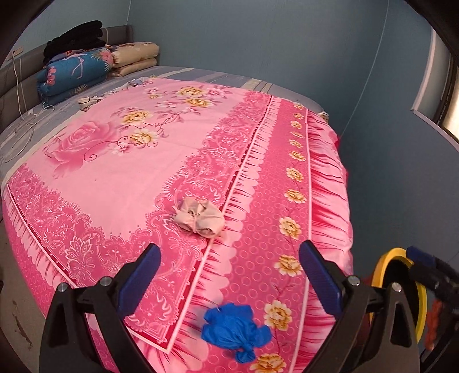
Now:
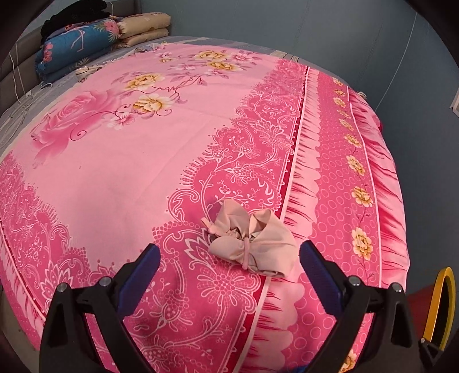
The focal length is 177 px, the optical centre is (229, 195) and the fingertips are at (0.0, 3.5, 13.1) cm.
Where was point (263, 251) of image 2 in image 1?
[202, 219]
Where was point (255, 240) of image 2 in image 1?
[199, 215]
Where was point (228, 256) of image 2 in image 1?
[184, 222]
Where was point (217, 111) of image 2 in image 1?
[189, 143]
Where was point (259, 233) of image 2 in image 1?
[202, 212]
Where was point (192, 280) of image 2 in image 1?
[165, 239]
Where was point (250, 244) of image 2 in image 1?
[197, 217]
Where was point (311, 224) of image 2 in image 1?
[245, 213]
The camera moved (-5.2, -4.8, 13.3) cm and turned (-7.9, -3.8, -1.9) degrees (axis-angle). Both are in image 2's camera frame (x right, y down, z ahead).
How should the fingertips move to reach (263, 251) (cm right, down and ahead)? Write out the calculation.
In image 1: (202, 219)
Lens distortion: small
Corrected for the turn = (202, 219) rotated by (7.9, 3.8, 1.9) degrees = (214, 194)
Parallax in y = 194 − 251 = -57 px
Pixels from centre = 194 − 195 = -1 px
Depth = (focal length × move down − pixels from centre × move ahead) ÷ parallax = (177 × (-4.8) − (-1) × 13.3) ÷ (-57) = (-849.6 − (-13.3)) ÷ (-57) = -836.3 ÷ (-57) = 14.7 cm
Right of the camera ≈ 2.9 cm
Down from the camera ≈ 4.9 cm
Offset = (right, down, depth) − fingertips = (2.9, 4.9, 14.7) − (0.0, 3.5, 13.1) = (2.9, 1.4, 1.6) cm
Would the fingertips close on that exact spot? maybe
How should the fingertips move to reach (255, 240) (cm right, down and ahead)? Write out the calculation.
In image 1: (199, 215)
Lens distortion: small
Corrected for the turn = (199, 215) rotated by (7.9, 3.8, 1.9) degrees = (211, 190)
Parallax in y = 190 − 240 = -50 px
Pixels from centre = 190 − 195 = -5 px
Depth = (focal length × move down − pixels from centre × move ahead) ÷ parallax = (177 × (-4.8) − (-5) × 13.3) ÷ (-50) = (-849.6 − (-66.5)) ÷ (-50) = -783.1 ÷ (-50) = 15.7 cm
Right of the camera ≈ 2.3 cm
Down from the camera ≈ 4.2 cm
Offset = (right, down, depth) − fingertips = (2.3, 4.2, 15.7) − (0.0, 3.5, 13.1) = (2.3, 0.7, 2.6) cm
Would the fingertips close on that exact spot? no
